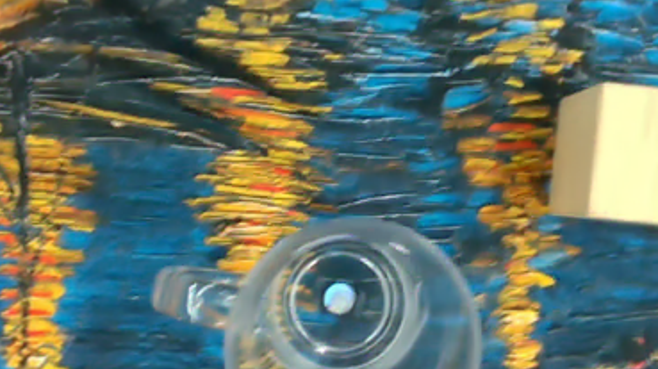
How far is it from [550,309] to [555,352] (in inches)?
0.88

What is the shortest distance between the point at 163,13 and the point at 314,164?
0.357 feet

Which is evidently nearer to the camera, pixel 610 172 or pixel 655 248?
pixel 610 172

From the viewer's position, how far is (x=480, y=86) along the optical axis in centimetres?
41.4

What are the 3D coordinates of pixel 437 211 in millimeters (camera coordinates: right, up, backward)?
(56, -14, -415)

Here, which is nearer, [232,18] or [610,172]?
[610,172]

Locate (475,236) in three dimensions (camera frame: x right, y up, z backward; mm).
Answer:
(76, -27, -415)

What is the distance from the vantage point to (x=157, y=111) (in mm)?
413

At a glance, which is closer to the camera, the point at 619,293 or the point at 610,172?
the point at 610,172

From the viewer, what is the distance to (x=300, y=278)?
41.3cm

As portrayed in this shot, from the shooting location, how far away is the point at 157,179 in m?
0.412

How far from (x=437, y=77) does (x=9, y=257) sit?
0.236 meters

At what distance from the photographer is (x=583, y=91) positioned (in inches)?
15.21

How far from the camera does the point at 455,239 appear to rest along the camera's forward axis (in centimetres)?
41.5

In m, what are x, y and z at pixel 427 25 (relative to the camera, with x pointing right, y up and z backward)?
(0.051, 0.082, -0.417)

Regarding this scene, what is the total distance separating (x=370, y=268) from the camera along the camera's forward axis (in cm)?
41.5

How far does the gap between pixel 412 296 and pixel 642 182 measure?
12.5 cm

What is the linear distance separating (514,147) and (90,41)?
22.3 centimetres

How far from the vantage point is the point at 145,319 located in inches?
16.20

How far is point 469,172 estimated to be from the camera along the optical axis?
41.5 centimetres

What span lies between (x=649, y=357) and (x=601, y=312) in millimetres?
34
